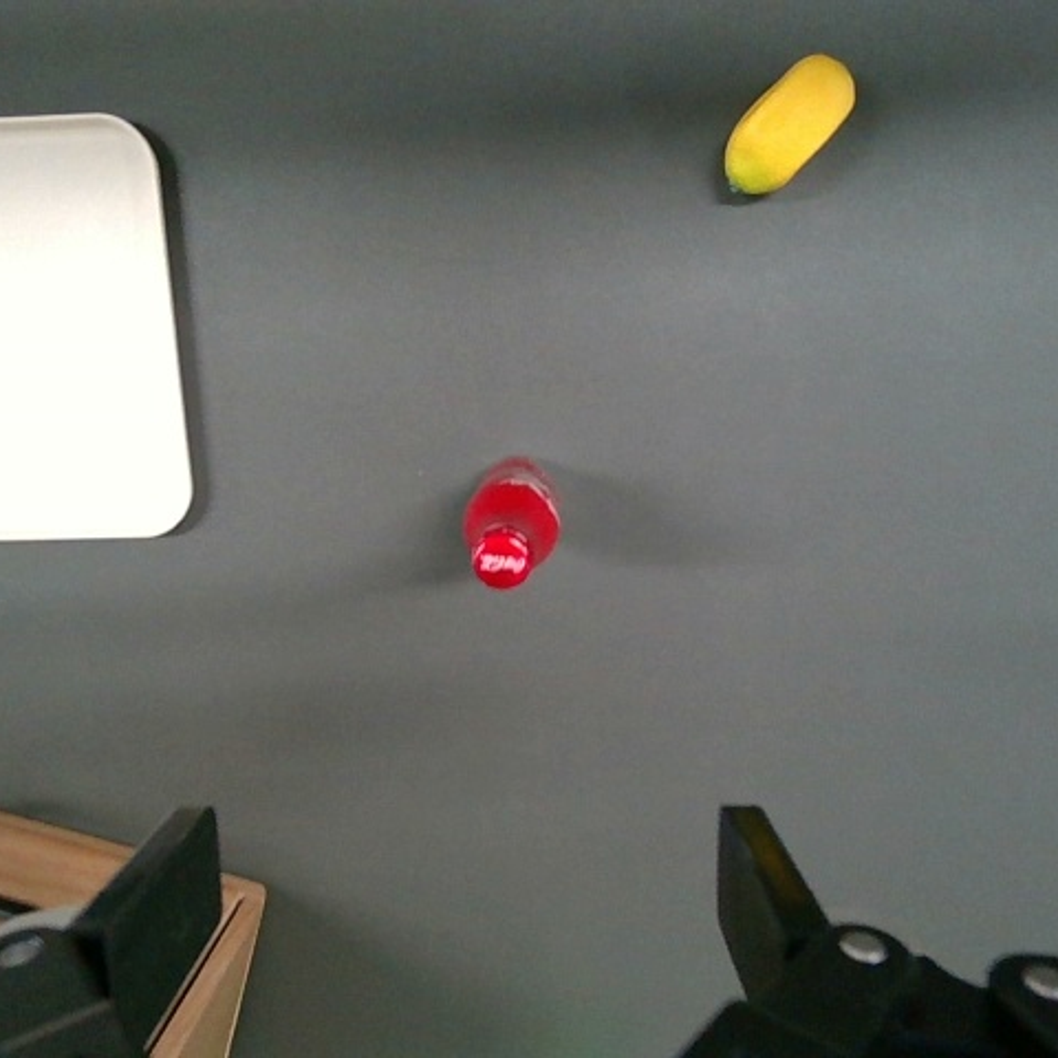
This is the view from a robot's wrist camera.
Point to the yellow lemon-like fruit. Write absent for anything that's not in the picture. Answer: (790, 122)
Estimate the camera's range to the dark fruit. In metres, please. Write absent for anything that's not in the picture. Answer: absent
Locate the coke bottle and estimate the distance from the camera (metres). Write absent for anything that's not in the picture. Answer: (512, 523), 0.400 meters
